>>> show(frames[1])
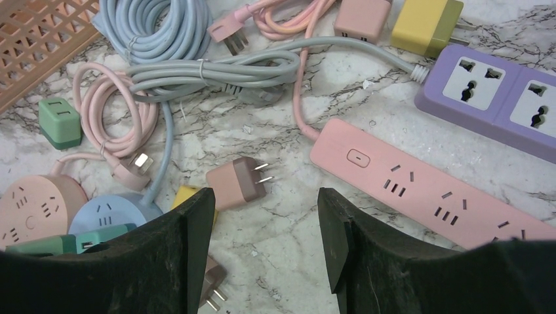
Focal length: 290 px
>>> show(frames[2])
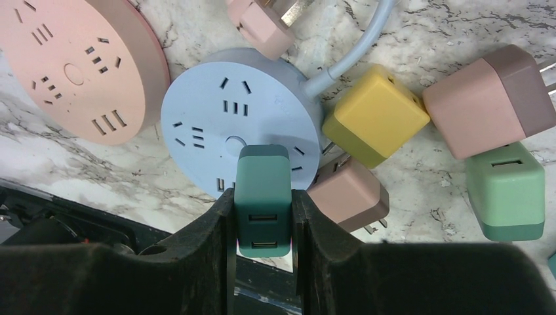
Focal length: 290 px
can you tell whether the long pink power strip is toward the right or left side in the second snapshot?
left
